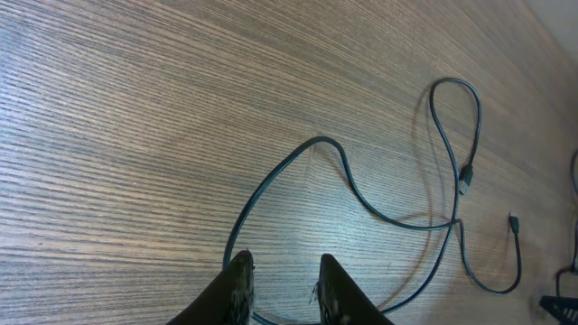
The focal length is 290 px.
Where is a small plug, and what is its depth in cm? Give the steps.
Pixel: (466, 174)
Endpoints: (466, 165), (466, 192)
Apparent span = 192 - 165 = 27 px
Actual span: about 2.9 cm
Distance from the camera = focal length * actual span / apparent span = 290 * 2.9 / 27 = 31.1 cm
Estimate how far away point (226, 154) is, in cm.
17.6
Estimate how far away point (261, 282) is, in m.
0.187
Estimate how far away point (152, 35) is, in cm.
15.5
